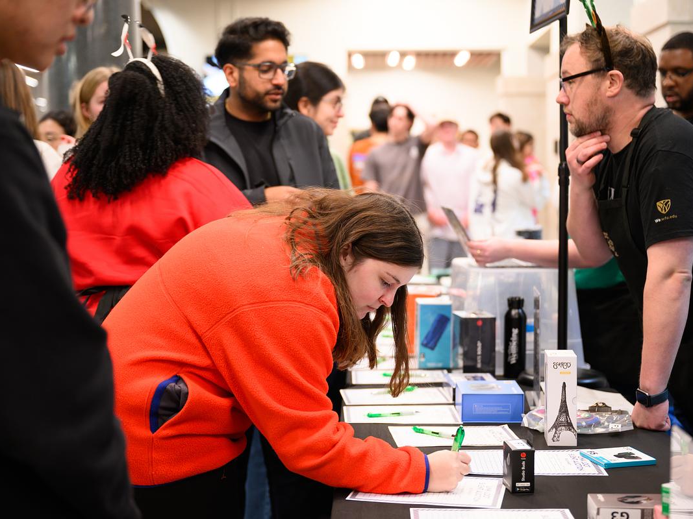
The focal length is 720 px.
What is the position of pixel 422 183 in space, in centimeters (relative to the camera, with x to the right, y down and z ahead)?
(61, -61, 587)

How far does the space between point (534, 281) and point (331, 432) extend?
50.2 inches

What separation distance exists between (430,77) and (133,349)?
47.7 ft

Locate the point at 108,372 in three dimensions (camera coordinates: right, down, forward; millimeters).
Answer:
(-266, 126, 804)

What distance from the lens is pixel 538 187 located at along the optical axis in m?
5.52

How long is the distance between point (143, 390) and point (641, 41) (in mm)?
1509

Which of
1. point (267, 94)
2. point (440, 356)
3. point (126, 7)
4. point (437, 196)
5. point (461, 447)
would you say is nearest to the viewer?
point (461, 447)

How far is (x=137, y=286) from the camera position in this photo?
1463 millimetres

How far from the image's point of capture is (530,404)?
193 centimetres

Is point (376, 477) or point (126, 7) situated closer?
point (376, 477)

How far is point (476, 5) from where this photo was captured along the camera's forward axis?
11107 millimetres

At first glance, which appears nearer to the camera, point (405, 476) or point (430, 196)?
point (405, 476)

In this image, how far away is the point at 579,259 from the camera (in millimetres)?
2337

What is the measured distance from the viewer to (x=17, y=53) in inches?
31.2

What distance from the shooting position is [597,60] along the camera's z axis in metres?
1.89

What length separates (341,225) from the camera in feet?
4.79

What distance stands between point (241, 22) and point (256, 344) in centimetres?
196

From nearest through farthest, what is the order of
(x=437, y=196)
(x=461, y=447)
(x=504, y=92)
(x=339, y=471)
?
(x=339, y=471)
(x=461, y=447)
(x=437, y=196)
(x=504, y=92)

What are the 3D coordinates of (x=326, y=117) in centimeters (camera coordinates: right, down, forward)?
(-10, -74, 374)

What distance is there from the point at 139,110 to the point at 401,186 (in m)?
3.99

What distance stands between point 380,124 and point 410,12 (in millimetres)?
5604

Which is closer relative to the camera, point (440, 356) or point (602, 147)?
point (602, 147)

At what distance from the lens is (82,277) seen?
1804mm
